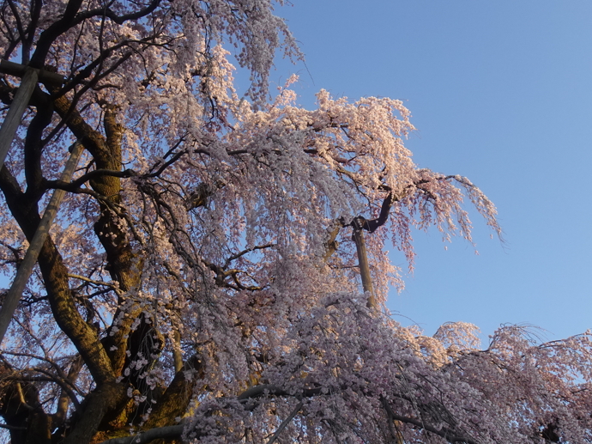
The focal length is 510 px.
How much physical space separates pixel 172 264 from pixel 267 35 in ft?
12.2

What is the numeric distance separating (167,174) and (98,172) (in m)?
2.24

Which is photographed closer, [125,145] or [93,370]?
[93,370]

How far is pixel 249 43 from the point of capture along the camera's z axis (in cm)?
504

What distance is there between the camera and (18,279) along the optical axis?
16.3 ft

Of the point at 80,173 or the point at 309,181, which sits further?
the point at 80,173

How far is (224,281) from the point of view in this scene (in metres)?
6.90

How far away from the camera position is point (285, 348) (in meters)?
6.94

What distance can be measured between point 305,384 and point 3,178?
13.1 feet

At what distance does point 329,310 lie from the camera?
4047mm

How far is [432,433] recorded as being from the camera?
347cm

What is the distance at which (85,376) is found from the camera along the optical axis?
9521mm

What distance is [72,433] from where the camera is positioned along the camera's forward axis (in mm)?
5231

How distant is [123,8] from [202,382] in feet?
14.1

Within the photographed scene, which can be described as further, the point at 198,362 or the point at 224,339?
the point at 198,362

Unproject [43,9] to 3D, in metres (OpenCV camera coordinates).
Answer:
(-3.14, -2.64, 6.23)

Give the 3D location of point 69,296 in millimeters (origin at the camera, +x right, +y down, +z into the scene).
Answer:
(-2516, 827, 5606)

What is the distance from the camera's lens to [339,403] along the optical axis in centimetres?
340

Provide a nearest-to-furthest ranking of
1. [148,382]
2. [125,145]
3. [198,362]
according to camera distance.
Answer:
[148,382], [198,362], [125,145]

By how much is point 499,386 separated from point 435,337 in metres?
4.06

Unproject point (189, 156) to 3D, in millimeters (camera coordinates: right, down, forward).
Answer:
(-1274, -777, 6058)

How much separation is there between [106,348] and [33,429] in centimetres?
135

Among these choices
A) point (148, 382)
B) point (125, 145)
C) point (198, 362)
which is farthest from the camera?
point (125, 145)
